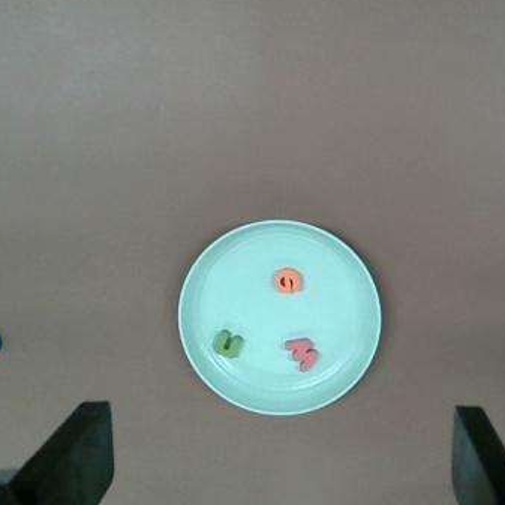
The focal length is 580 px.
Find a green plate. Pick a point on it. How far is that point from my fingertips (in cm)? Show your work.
Where the fingertips would meet: pixel (287, 418), depth ≈ 16.4 cm
Green plate: pixel (246, 274), depth ≈ 58.0 cm
Ahead = object depth - fingertip depth = 58.0 - 16.4 = 41.6 cm
Right of the fingertips ≈ -6.8 cm
Down from the fingertips ≈ 0.7 cm
Distance = √(ahead² + right² + down²) = √(41.6² + (-6.8)² + 0.7²) = 42.2 cm
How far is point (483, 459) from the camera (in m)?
0.120
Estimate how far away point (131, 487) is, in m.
0.624
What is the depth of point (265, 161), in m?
0.570
